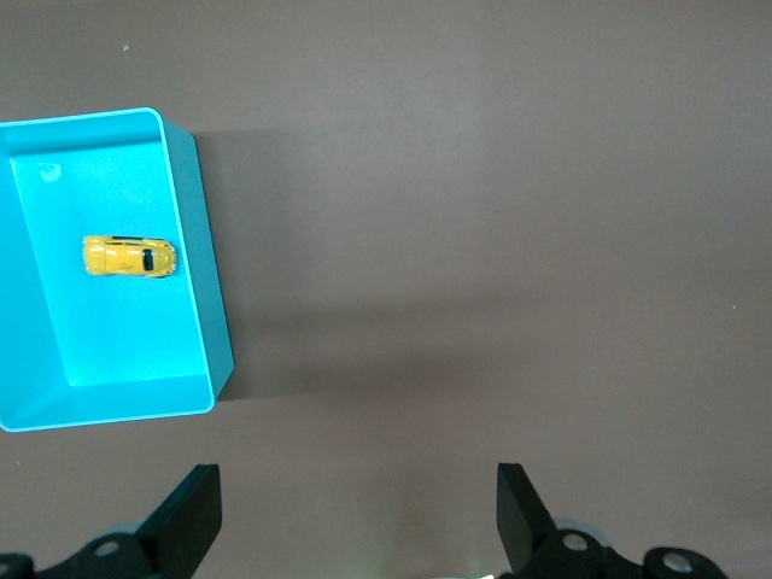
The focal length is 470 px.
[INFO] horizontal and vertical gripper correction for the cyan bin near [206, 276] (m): left 0.200, then up 0.050
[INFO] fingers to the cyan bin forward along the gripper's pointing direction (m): 0.375
